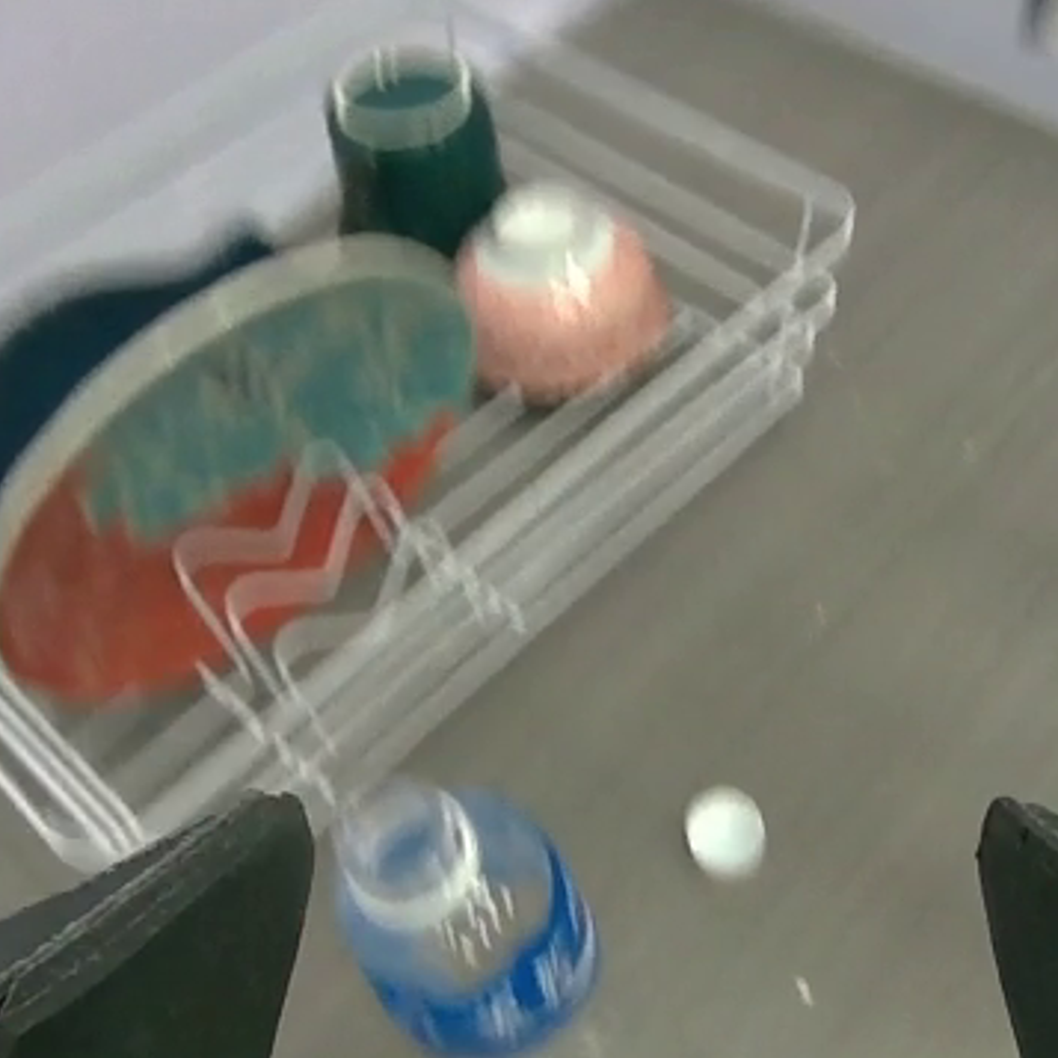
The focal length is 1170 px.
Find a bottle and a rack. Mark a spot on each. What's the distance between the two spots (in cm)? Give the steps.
Bottle: pixel (466, 923), depth ≈ 28.3 cm
Rack: pixel (543, 496), depth ≈ 56.2 cm
Gap across the image ≈ 14.8 cm
Depth gap = 56.2 − 28.3 = 27.9 cm
Distance = √(gap across the image² + depth gap²) = √(14.8² + 27.9²) = 31.6 cm
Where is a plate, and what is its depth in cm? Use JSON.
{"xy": [333, 348], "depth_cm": 42.4}
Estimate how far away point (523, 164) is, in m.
0.708
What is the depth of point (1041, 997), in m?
0.129
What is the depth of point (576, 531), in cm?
55.5
